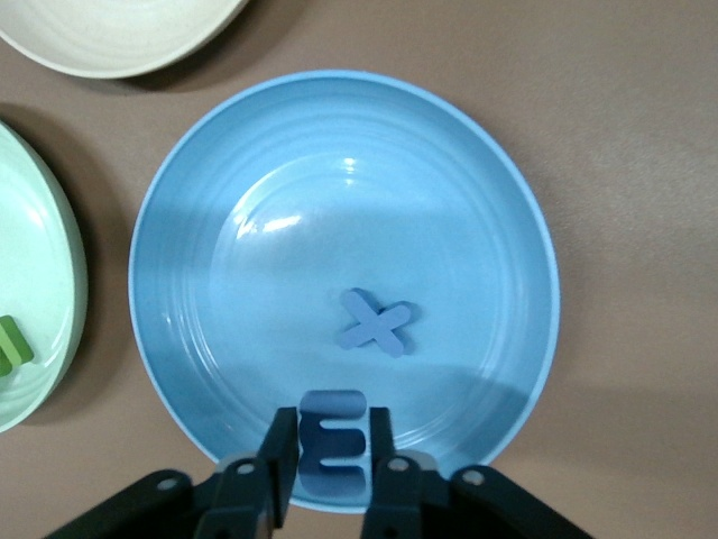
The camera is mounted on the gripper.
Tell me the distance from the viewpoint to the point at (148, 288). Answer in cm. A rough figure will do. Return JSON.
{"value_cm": 22}
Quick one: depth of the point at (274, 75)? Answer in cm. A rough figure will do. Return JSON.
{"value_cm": 21}
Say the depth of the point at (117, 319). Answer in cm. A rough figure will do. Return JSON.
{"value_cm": 25}
